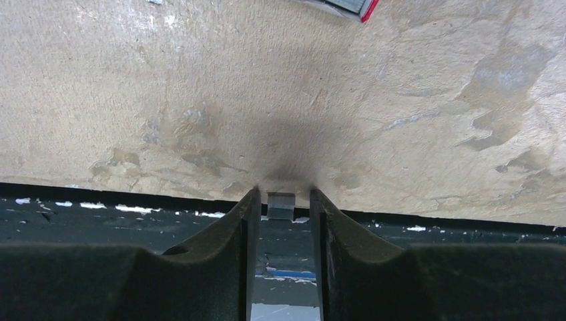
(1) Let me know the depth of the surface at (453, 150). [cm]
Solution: 12.9 centimeters
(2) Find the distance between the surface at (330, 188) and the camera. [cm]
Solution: 14.8 centimeters
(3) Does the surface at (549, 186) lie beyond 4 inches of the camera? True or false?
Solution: True
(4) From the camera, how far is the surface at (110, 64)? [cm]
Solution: 10.2 centimeters
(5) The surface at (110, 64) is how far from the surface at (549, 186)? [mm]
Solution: 206 millimeters
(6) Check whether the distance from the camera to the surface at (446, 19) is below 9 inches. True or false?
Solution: True
